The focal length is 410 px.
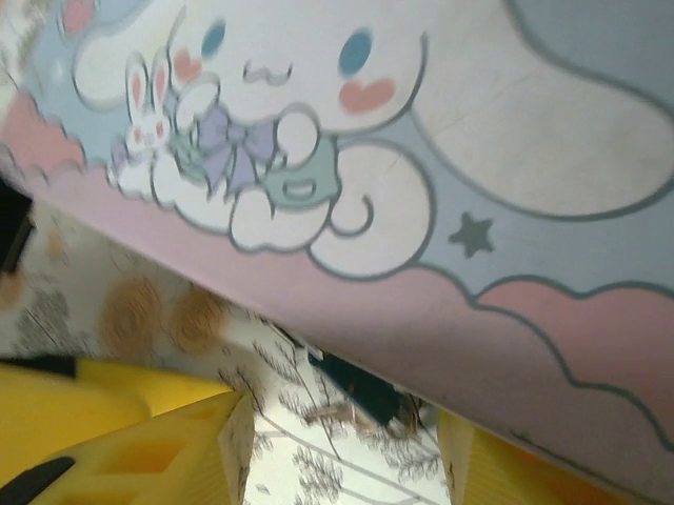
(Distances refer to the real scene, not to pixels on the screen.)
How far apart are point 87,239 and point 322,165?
188 mm

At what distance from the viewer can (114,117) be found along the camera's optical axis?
100 mm

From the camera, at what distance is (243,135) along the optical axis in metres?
0.082

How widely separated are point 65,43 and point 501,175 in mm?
121

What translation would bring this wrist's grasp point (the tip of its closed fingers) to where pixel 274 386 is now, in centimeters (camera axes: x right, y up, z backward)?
(-2.5, -1.3, -5.5)

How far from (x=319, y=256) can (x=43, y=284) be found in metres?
0.217

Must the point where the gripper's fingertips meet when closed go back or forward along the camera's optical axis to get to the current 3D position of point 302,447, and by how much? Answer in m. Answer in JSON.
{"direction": "forward", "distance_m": 0.045}

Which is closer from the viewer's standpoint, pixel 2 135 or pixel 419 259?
pixel 419 259

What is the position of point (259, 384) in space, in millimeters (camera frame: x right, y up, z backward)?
(-30, -49, -151)

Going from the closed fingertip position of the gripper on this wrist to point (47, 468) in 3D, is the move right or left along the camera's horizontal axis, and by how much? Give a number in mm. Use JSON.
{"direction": "left", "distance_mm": 46}

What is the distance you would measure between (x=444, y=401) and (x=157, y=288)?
15.5 centimetres

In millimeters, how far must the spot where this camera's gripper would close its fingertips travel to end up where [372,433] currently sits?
43

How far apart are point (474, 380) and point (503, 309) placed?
0.038 ft

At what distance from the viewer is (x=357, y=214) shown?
0.070m

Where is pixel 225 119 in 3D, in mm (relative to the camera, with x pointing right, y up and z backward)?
(-24, 27, -85)

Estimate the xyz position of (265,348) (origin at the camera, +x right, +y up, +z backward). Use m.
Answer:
(-0.028, -0.036, -0.152)

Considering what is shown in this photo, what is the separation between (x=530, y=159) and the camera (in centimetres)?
5.9

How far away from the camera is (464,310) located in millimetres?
62

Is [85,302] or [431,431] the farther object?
[85,302]

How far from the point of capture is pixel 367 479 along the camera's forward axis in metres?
0.127

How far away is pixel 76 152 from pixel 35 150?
0.020 m

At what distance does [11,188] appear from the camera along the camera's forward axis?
143 mm

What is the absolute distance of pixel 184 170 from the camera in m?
0.088

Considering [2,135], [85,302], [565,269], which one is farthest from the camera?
[85,302]

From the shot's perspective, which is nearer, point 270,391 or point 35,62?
point 35,62

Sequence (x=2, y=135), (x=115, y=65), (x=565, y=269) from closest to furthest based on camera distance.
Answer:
(x=565, y=269)
(x=115, y=65)
(x=2, y=135)

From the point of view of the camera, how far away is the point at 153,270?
0.186 m
